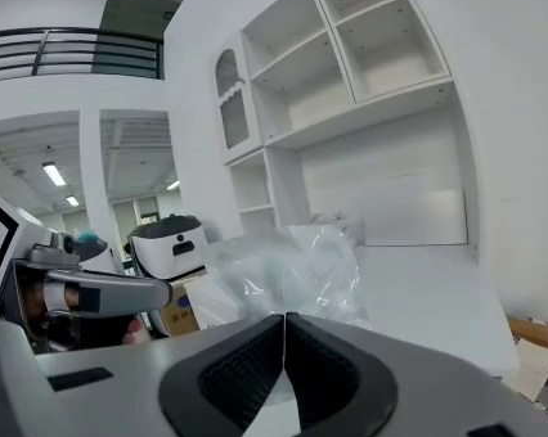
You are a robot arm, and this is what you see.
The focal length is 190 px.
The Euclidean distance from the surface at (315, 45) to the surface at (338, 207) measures 67.6 cm.
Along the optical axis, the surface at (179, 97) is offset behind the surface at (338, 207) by 82.3 cm.
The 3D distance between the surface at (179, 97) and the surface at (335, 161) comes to 178.7 cm.
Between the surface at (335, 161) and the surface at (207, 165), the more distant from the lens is the surface at (207, 165).
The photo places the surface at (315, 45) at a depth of 56.7 cm.
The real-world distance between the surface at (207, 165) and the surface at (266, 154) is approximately 93.0 cm.
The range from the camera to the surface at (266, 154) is 78.1 cm.
